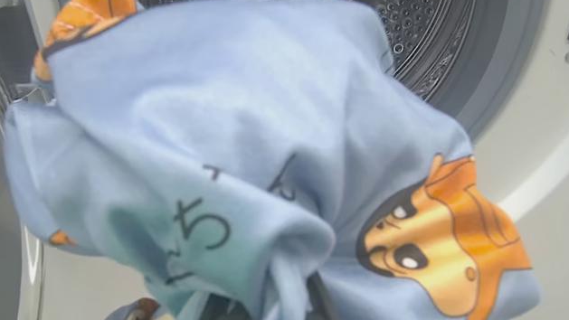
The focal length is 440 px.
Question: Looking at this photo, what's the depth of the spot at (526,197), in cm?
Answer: ~39.0 centimetres

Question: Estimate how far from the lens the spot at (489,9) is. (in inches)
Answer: ~14.3 inches

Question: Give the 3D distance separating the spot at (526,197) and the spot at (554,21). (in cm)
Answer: ~14.6 centimetres

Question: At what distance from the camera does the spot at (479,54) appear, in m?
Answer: ~0.366 metres

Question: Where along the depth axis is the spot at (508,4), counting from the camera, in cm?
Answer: ~31.9 centimetres

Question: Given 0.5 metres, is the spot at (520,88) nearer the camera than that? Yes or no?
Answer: yes

